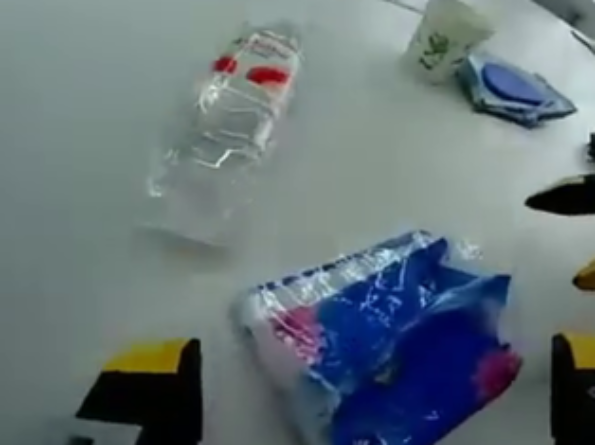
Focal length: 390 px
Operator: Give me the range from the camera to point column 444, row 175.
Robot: 0.281 metres.
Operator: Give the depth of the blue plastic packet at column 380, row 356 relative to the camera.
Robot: 0.166 metres.
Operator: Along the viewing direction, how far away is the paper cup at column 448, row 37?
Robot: 0.312 metres.
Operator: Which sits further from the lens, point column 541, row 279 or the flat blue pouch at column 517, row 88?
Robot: The flat blue pouch at column 517, row 88.
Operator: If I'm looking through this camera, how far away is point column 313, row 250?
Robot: 0.209 metres.
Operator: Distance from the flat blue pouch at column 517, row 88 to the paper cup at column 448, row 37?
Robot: 0.165 metres.
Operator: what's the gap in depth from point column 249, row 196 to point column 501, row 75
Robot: 0.197 metres.
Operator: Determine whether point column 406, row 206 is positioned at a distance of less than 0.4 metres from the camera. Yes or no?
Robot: Yes.
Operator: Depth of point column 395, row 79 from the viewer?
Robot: 0.341 metres.
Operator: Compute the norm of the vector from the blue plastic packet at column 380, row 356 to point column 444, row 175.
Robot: 0.170 metres.
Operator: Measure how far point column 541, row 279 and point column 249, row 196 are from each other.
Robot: 0.223 metres.
